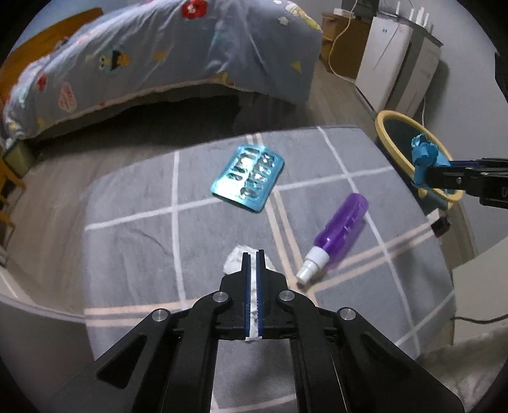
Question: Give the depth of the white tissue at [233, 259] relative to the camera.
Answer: Close to 20.2 centimeters.

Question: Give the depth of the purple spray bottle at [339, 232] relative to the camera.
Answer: Close to 19.1 centimeters.

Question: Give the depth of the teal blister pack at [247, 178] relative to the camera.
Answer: Close to 24.7 centimeters.

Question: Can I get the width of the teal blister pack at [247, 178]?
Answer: The teal blister pack at [247, 178]: about 7.0 centimeters.

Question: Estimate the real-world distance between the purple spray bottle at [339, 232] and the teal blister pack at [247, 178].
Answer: Roughly 13.0 centimeters.

